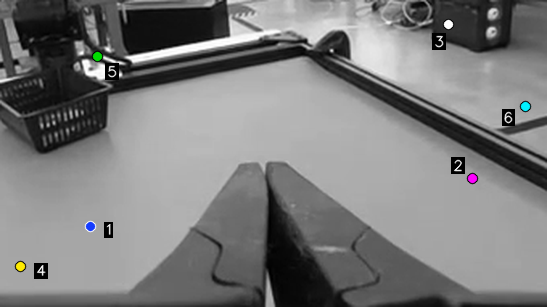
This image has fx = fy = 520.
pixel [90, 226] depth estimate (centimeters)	43.2
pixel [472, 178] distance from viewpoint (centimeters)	46.3
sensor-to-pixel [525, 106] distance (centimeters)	250.3
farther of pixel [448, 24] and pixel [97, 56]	pixel [448, 24]
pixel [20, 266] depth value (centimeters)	38.8
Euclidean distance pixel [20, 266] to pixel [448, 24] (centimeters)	351.2
